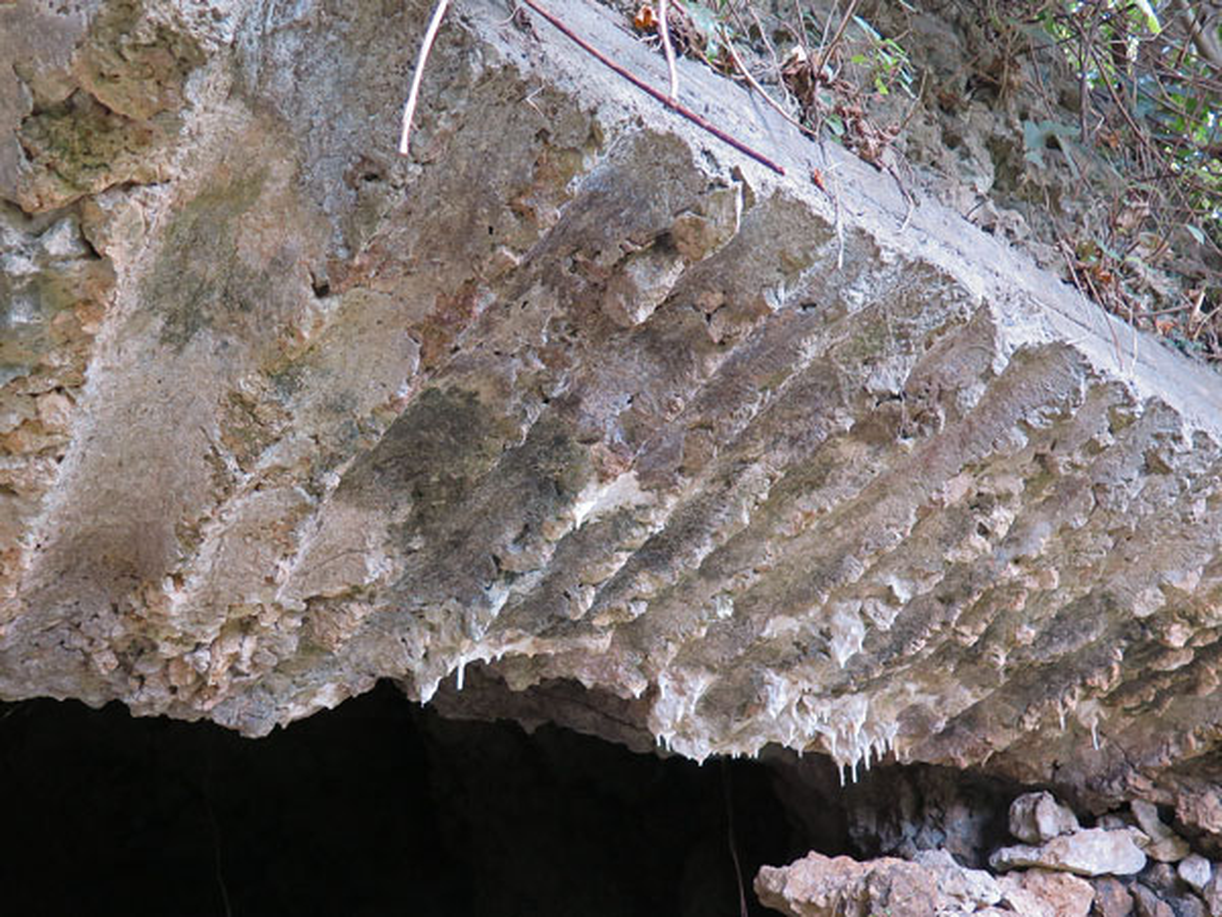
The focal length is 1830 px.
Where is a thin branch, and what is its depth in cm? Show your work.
Location: (760, 88)
Edges: (721, 29), (809, 135)
Span in the image = sqrt((809 - 721)**2 + (135 - 29)**2) = 138 px
Physical span ~ 27.0 cm
Depth = focal length * physical span / span in the image = 1830 * 27.0 / 138 = 358.0 cm
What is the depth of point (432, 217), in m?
3.15
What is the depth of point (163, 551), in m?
3.52
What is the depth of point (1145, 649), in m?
4.99
